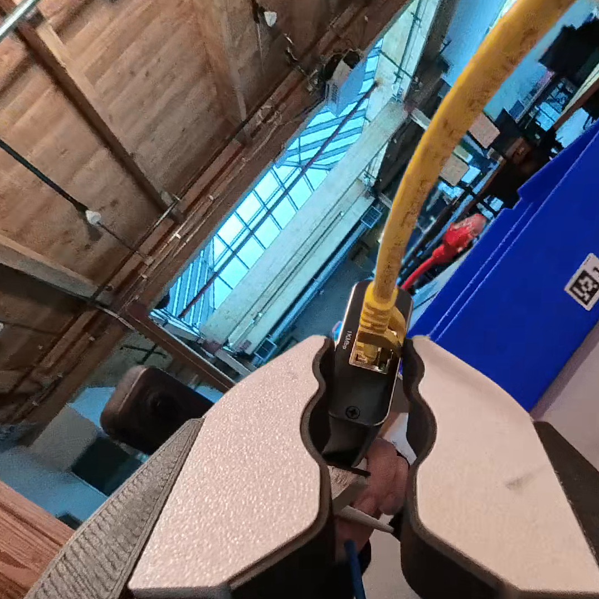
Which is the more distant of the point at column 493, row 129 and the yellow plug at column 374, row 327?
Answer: the point at column 493, row 129
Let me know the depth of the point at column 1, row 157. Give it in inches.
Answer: 143 in
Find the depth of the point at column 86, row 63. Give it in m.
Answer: 3.73 m
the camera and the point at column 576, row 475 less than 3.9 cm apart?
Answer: no
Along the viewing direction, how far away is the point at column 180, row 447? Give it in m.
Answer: 0.09 m
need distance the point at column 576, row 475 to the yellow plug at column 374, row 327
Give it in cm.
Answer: 6 cm
